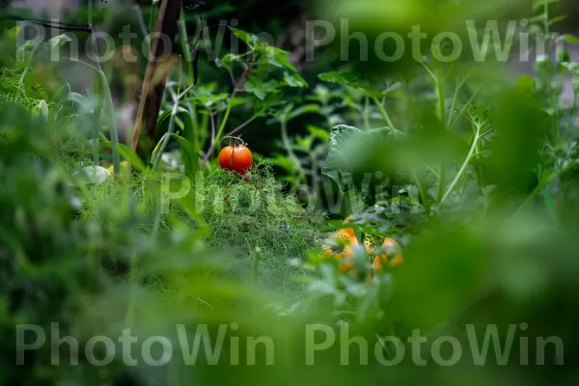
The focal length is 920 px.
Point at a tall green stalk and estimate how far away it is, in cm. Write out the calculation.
Pixel: (107, 113)
Edges: (92, 65), (120, 172)
Size in pixels = √((120 - 92)² + (172 - 65)²) = 111 px
Physical size ≈ 17.9 cm
Distance = focal length × physical size / size in pixels = 920 × 17.9 / 111 = 148.4 cm
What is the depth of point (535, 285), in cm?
65.6
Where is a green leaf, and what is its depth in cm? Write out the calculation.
Pixel: (342, 164)
Edges: (337, 125), (353, 211)
Size in pixels = √((353 - 337)² + (211 - 125)²) = 87 px
Physical size ≈ 13.0 cm
Distance = focal length × physical size / size in pixels = 920 × 13.0 / 87 = 137.5 cm
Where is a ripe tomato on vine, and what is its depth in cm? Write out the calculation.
Pixel: (235, 156)
Edges: (231, 137), (240, 174)
Size in pixels = √((240 - 231)² + (174 - 137)²) = 38 px
Physical size ≈ 7.4 cm
Distance = focal length × physical size / size in pixels = 920 × 7.4 / 38 = 179.2 cm
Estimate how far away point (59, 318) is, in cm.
84.6
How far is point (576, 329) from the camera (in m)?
0.669
